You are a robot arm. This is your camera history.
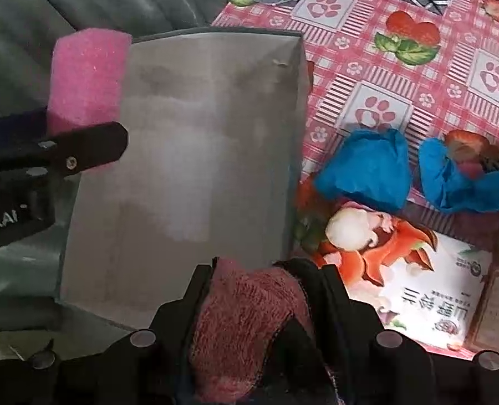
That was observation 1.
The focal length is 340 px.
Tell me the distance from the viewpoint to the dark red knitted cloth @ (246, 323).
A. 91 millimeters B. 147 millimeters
A
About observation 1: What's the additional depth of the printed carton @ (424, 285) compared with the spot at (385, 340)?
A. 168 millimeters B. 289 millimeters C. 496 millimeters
A
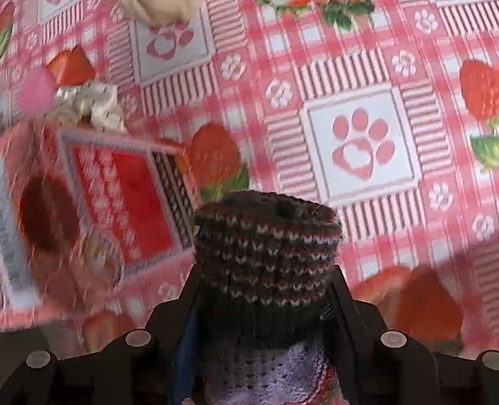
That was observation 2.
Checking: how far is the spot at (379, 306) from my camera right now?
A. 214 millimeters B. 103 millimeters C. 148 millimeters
A
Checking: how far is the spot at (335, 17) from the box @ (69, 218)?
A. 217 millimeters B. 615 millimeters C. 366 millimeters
A
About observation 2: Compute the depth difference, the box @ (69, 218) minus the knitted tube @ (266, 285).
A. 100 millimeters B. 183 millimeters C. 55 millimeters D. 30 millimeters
D
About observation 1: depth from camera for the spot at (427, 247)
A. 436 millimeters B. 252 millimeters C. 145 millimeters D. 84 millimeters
B
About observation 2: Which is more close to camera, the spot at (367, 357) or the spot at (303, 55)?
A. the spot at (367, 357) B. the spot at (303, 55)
A
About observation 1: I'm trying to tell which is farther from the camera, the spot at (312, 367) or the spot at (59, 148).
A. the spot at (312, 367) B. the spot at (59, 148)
B
